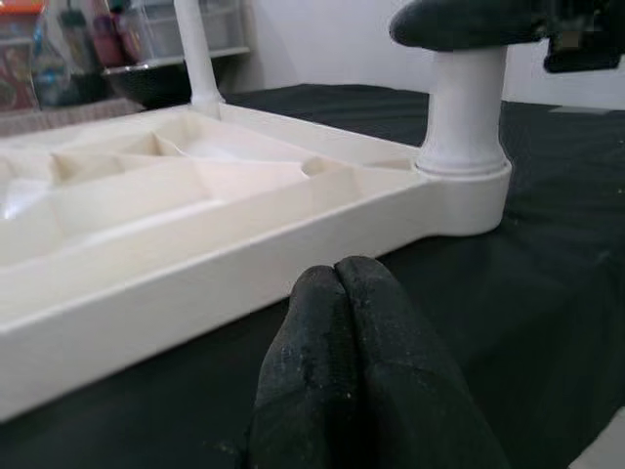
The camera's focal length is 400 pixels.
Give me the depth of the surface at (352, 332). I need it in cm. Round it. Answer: It's roughly 7 centimetres from the lens.
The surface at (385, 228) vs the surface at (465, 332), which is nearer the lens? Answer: It looks like the surface at (465, 332) is nearer.
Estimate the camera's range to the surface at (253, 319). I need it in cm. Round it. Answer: I'd say 19 centimetres.
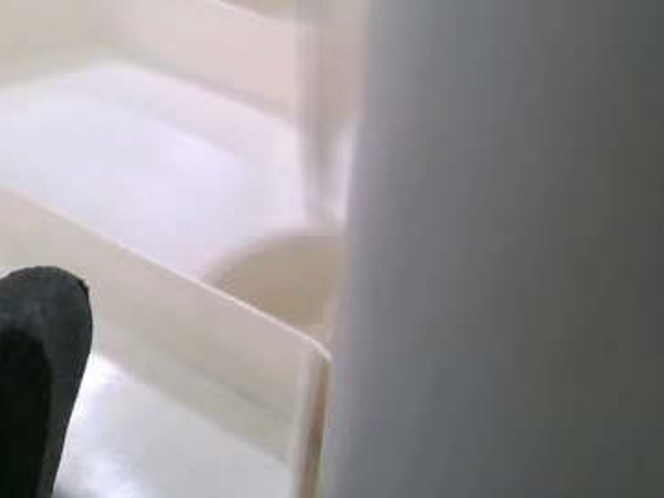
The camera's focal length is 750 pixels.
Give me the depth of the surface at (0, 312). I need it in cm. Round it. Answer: It's roughly 8 centimetres from the lens.
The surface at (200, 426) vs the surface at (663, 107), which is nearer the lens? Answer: It looks like the surface at (663, 107) is nearer.
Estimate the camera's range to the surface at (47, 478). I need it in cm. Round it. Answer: I'd say 9 centimetres.
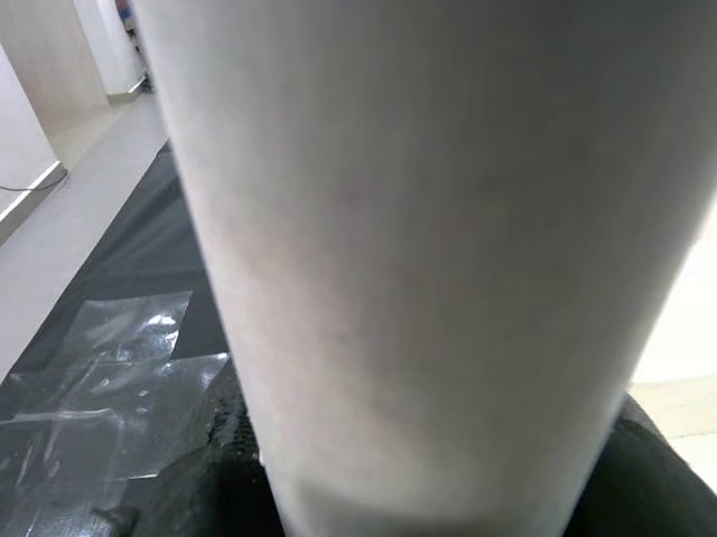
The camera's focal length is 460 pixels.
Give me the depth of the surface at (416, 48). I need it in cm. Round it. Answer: It's roughly 4 centimetres from the lens.
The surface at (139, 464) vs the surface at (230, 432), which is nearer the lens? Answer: It looks like the surface at (230, 432) is nearer.
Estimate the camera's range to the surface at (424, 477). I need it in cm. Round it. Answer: I'd say 6 centimetres.
